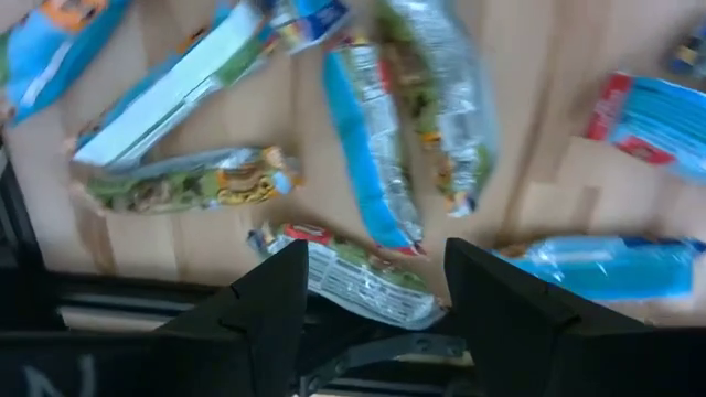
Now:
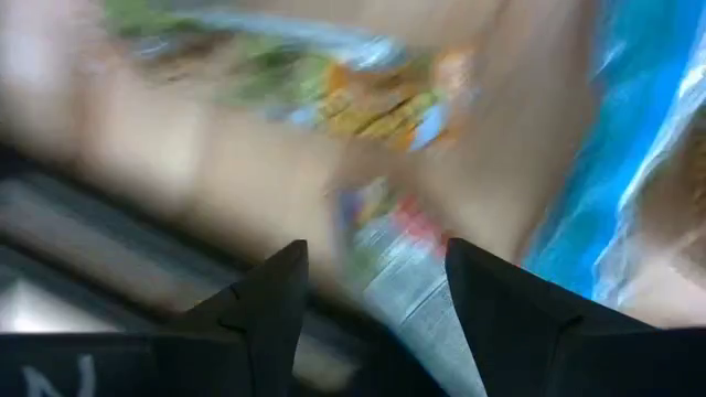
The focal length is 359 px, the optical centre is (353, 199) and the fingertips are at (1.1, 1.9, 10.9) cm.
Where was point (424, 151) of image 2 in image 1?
[287, 196]
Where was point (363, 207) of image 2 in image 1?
[265, 237]
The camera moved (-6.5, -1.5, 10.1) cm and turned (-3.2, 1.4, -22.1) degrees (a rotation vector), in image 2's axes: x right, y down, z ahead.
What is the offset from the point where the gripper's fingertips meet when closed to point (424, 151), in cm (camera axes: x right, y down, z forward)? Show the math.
In image 1: (287, 196)
Lens distortion: small
Without the rotation = (287, 196) rotated by (3.2, -1.4, 22.1) degrees = (288, 150)
Disparity in x = 288 - 424 = -136 px
Pixels from centre = 288 - 353 = -65 px
Depth = (focal length * move right - pixels from centre * move ahead) / disparity = (359 * (-6.5) - (-65) * 10.1) / (-136) = (-2333.5 - (-656.5)) / (-136) = -1677 / (-136) = 12.3 cm
Right of the camera = (x - centre x) * depth / focal length = (424 - 353) * 12.3 / 359 = 2.4 cm
Down from the camera = (y - centre y) * depth / focal length = (151 - 199) * 12.3 / 359 = -1.6 cm
From the fingertips = (right, down, depth) - fingertips = (2.4, -1.6, 12.3) - (1.1, 1.9, 10.9) = (1.3, -3.5, 1.4) cm
If I closed now, would that point be between the fingertips? no
